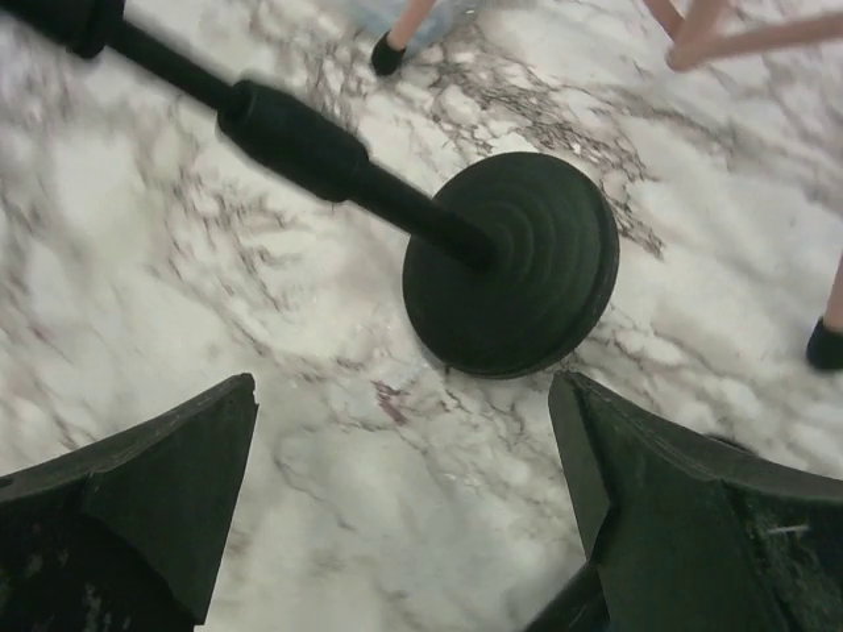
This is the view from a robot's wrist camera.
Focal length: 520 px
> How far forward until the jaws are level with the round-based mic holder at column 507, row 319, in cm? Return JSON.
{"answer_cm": 7.1}
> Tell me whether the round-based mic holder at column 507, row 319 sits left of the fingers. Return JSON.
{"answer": false}
